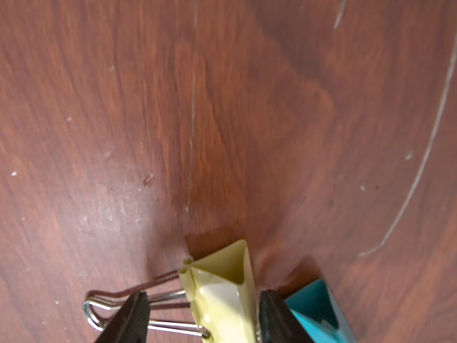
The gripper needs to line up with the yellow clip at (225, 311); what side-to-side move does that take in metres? 0.007 m to the right
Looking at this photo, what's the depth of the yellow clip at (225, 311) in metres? 0.087 m
